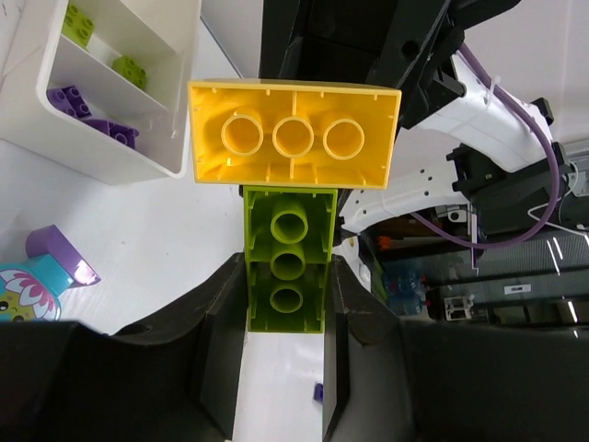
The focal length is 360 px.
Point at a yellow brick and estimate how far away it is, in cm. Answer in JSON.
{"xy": [294, 133], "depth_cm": 11.2}
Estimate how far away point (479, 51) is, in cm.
63.9
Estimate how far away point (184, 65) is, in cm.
41.1
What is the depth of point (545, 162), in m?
0.402
